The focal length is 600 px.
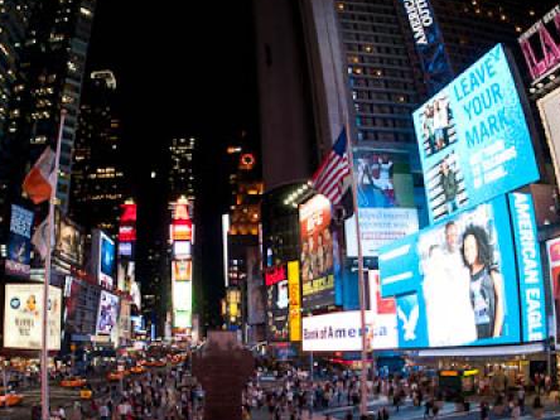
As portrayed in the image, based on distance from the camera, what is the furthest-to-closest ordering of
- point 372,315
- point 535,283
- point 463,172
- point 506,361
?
point 372,315
point 506,361
point 463,172
point 535,283

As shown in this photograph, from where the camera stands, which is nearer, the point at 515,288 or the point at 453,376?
the point at 515,288

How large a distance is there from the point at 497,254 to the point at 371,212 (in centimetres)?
3520

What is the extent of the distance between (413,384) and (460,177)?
59.0ft

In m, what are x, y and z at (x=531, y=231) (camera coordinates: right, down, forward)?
(12.85, 1.21, 32.77)

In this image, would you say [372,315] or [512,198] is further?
[372,315]

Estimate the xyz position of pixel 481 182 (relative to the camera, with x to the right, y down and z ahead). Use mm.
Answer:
(12024, -1566, 38327)

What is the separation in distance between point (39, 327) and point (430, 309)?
4034cm

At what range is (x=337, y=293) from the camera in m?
74.8

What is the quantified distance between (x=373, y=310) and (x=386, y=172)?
18.1 m

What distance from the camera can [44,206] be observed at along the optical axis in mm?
61255

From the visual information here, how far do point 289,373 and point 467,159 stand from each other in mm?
35271

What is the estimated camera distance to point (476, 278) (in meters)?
35.9

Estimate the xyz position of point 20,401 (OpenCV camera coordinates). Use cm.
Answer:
(-1859, 1377, 4069)

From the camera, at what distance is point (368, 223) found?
222 feet

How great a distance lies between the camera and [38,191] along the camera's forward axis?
60.3 ft

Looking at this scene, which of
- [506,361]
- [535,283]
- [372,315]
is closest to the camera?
[535,283]

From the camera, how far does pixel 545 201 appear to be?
40568 mm

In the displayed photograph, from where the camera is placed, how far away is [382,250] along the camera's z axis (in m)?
51.4

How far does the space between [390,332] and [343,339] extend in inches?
251

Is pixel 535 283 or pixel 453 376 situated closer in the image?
pixel 535 283

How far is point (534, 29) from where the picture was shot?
32514mm

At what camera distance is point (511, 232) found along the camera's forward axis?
3298 cm
